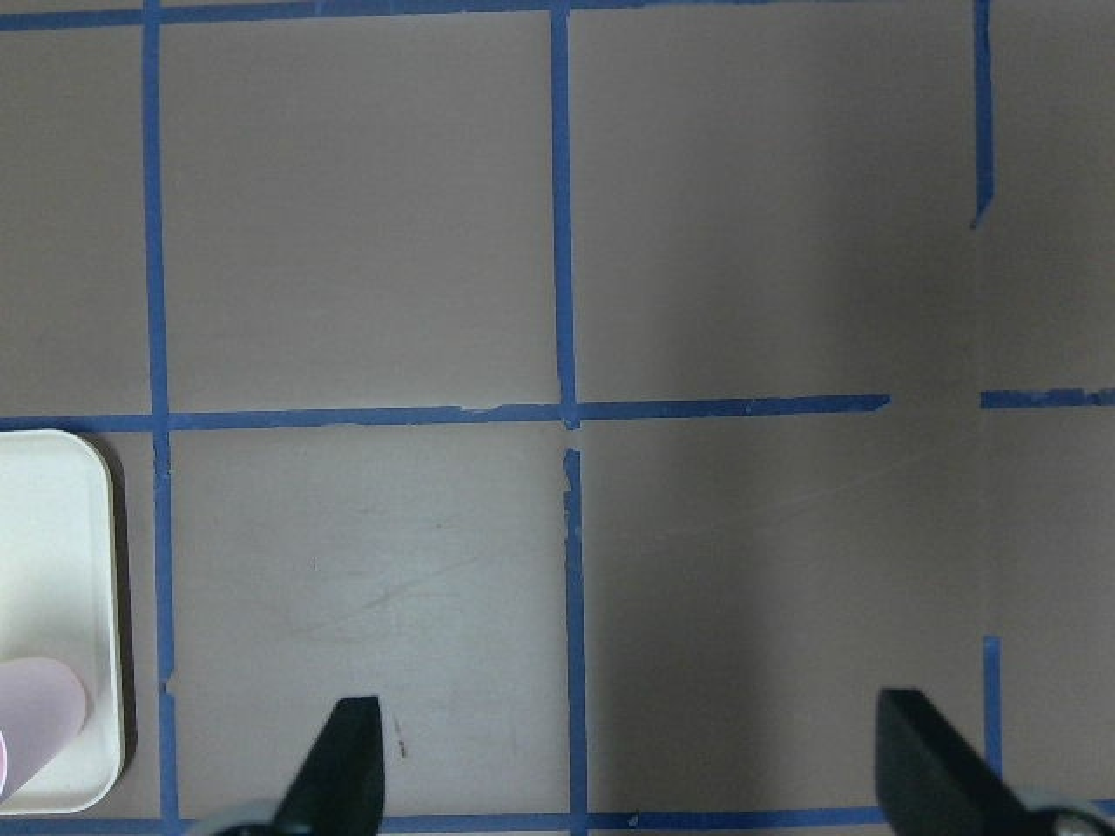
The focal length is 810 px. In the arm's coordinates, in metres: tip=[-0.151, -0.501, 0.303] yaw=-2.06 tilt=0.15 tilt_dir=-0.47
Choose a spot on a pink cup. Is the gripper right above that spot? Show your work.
Pink cup: at (40, 688)
Spot straight below the gripper: (591, 540)
Offset right in the image: about -0.304 m
Offset up in the image: about -0.074 m
Image right, in the arm's axes = (cos(yaw), sin(yaw)) = (cos(-2.06), sin(-2.06)) = (-0.470, -0.883)
Image up, in the arm's axes = (-sin(yaw), cos(yaw)) = (0.883, -0.470)
Move = offset right * image right + offset up * image up = -0.304 * (-0.470, -0.883) + (-0.074) * (0.883, -0.470) = (0.078, 0.303) m
Target = tip + move = (-0.151, -0.501) + (0.078, 0.303) = (-0.073, -0.198) m
Length of the move = sqrt(0.078^2 + 0.303^2) = 0.313 m
Lined up (within 0.02 m)? 0.313 >= 0.02, so no
